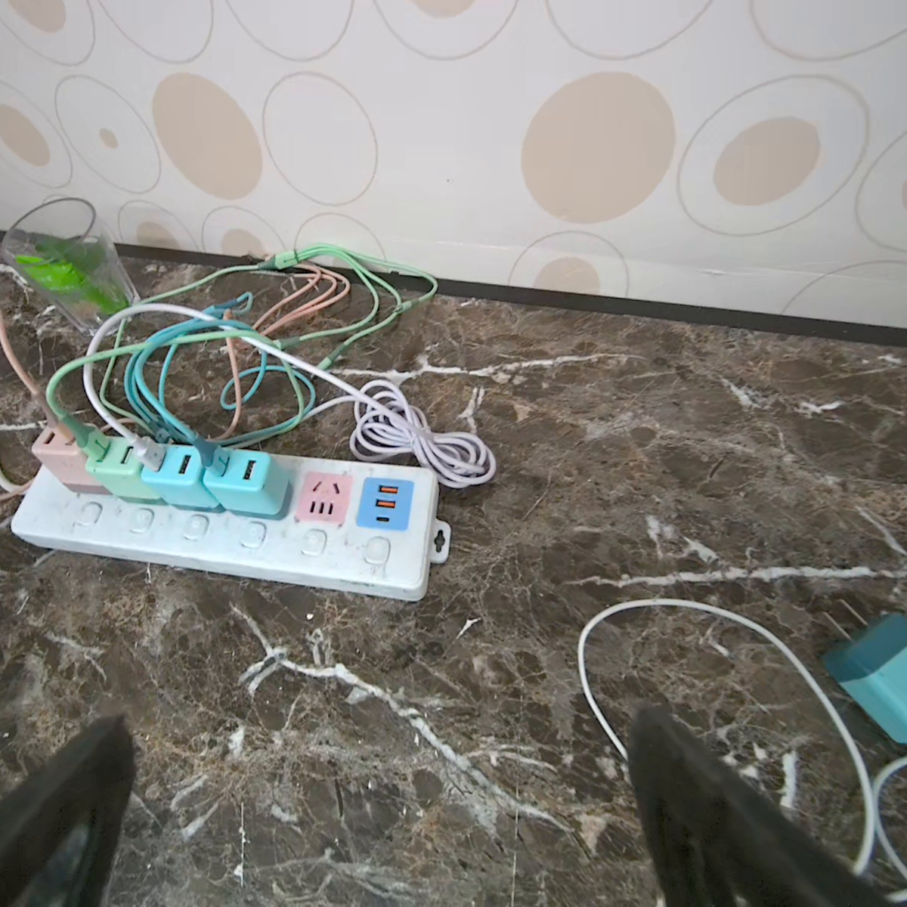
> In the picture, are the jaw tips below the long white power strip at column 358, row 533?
Yes.
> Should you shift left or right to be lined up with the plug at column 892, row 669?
Right.
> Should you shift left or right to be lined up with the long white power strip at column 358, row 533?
Left.
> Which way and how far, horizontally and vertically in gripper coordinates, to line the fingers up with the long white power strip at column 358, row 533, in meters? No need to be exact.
Left 0.01 m; down 0.10 m.
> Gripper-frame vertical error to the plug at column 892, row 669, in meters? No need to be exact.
Down 0.12 m.
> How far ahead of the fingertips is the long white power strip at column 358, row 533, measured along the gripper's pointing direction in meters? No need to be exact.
0.20 m.
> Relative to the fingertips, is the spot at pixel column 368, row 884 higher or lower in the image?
Lower.
